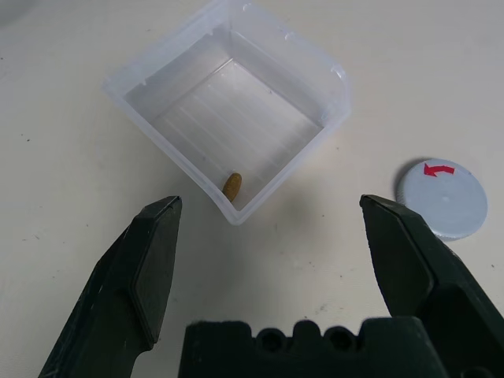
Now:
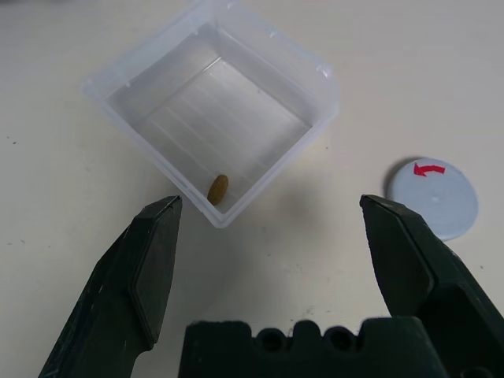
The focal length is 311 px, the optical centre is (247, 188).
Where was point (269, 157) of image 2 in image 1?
[281, 156]
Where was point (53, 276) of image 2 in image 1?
[67, 271]
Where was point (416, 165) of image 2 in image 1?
[426, 166]
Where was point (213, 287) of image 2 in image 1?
[227, 284]
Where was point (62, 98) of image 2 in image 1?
[76, 96]
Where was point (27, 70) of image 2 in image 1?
[41, 68]
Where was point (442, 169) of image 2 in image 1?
[452, 170]
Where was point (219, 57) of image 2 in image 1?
[230, 59]
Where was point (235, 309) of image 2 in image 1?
[249, 305]
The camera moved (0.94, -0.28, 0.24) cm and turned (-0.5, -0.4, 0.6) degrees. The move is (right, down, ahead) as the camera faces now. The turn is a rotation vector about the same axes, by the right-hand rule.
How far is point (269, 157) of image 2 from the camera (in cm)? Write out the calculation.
Same point in image 1: (281, 156)
Lens distortion: small
Corrected for the turn = (281, 156) rotated by (0.5, 0.4, -0.6) degrees = (283, 153)
Shift in x = 283 − 269 = 14 px
Pixels from centre = 283 − 247 = 36 px
Depth = (focal length × move right − pixels from centre × move ahead) / shift = (311 × 0.94 − 36 × 0.24) / 14 = (292.34 − 8.64) / 14 = 283.7 / 14 = 20.3 cm
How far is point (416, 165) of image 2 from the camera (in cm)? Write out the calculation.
Same point in image 1: (426, 166)
Lens distortion: small
Corrected for the turn = (426, 166) rotated by (0.5, 0.4, -0.6) degrees = (429, 161)
Shift in x = 429 − 416 = 13 px
Pixels from centre = 429 − 247 = 182 px
Depth = (focal length × move right − pixels from centre × move ahead) / shift = (311 × 0.94 − 182 × 0.24) / 13 = (292.34 − 43.68) / 13 = 248.66 / 13 = 19.1 cm
